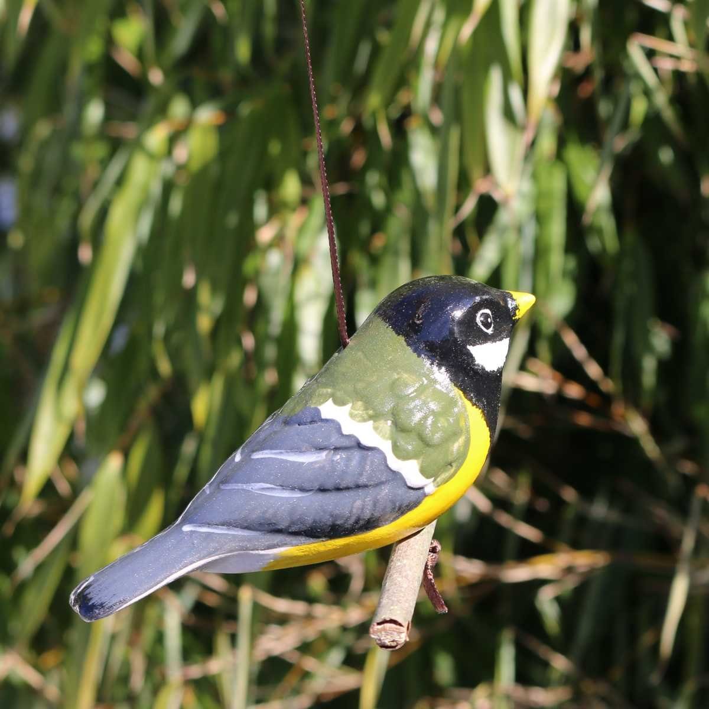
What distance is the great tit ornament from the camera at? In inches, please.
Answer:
14.6
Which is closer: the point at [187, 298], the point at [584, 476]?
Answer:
point at [187, 298]
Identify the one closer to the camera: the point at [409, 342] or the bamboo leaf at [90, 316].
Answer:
point at [409, 342]
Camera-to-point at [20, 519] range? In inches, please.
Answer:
29.3
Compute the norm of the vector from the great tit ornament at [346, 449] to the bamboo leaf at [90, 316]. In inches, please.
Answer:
11.2
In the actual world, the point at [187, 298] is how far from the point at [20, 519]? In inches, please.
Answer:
6.3
